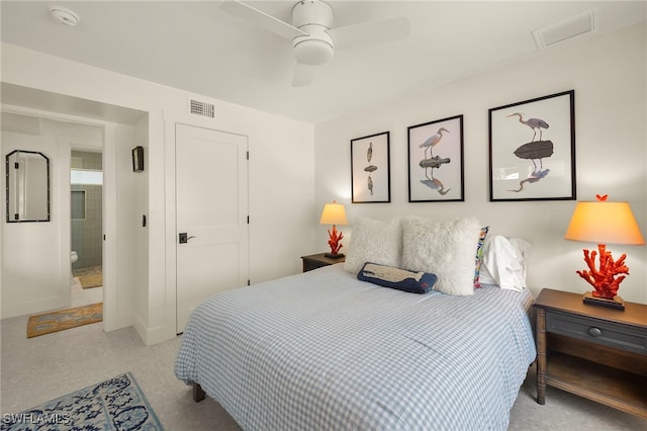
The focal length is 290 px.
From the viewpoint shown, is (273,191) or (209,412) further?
(273,191)

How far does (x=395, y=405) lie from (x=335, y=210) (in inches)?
101

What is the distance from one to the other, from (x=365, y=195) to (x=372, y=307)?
74.0 inches

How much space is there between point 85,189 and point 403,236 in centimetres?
619

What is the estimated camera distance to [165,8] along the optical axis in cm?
170

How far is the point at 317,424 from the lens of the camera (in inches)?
38.6

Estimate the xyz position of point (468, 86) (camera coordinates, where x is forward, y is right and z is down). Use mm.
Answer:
(2566, 1300, -1155)

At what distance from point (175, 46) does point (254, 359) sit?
2.18 m

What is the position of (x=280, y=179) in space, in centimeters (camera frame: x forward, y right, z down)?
(368, -55, -46)

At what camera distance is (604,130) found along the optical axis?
196 centimetres

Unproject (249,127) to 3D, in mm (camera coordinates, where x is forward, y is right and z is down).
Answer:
(3365, -873, -1027)

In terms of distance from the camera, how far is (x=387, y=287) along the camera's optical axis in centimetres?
210

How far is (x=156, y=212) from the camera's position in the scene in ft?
8.85

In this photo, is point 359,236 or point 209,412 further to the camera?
point 359,236

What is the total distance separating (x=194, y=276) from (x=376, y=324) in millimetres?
2205

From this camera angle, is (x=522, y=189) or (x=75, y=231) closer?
(x=522, y=189)

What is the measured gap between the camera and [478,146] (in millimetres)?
2527

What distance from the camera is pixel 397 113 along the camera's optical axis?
3.07 m

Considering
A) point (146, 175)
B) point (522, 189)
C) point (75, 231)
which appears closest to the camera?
point (522, 189)

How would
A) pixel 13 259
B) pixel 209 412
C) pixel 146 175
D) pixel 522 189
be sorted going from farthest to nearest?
pixel 13 259 > pixel 146 175 > pixel 522 189 > pixel 209 412

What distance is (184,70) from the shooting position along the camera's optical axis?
243cm

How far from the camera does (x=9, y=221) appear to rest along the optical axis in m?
3.31

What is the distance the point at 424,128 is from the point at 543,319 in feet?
6.20
